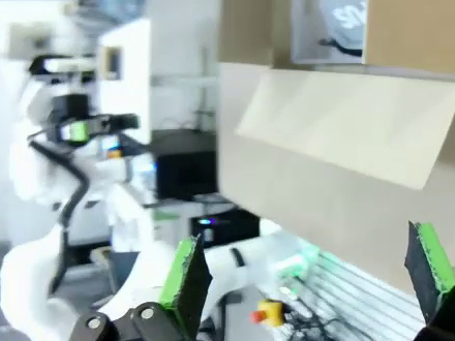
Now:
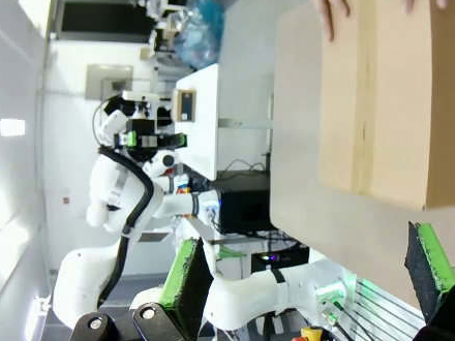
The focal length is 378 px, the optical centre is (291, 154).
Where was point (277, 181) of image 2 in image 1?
[229, 150]
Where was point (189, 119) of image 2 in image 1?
[118, 77]
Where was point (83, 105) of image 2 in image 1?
[5, 67]
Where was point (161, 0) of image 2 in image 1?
out of view
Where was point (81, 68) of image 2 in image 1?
[2, 28]
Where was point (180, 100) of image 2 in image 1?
[107, 58]
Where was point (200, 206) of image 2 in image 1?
[133, 171]
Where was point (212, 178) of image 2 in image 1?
[146, 141]
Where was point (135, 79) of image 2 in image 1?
[58, 35]
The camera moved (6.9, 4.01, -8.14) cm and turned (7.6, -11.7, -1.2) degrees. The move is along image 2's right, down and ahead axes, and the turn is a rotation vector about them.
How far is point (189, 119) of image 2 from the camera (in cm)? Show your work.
In image 1: (118, 77)
Lens distortion: too large to triangulate
Depth by eye: about 215.5 cm
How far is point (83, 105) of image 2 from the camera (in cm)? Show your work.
In image 1: (5, 67)
Lens distortion: too large to triangulate
Depth by eye: about 457.4 cm
